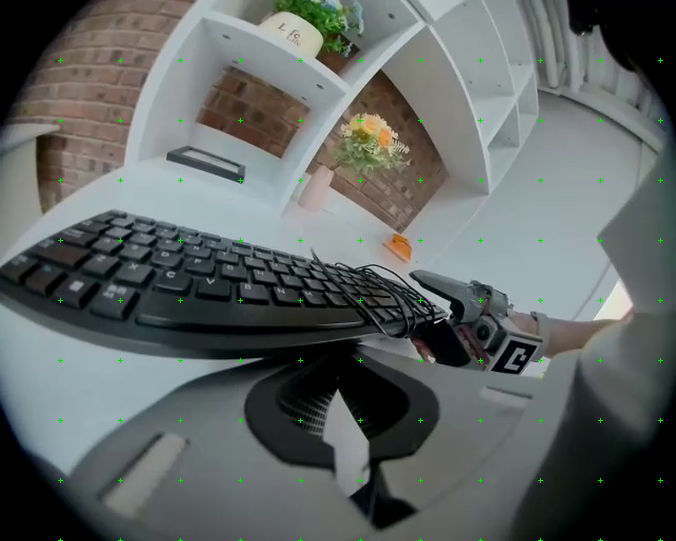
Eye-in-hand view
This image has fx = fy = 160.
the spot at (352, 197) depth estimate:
67.9 centimetres
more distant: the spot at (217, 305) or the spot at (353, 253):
the spot at (353, 253)
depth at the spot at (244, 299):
7.5 centimetres
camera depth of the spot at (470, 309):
16.9 centimetres
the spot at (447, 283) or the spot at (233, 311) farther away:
the spot at (447, 283)
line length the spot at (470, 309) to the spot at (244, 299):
24.2 centimetres
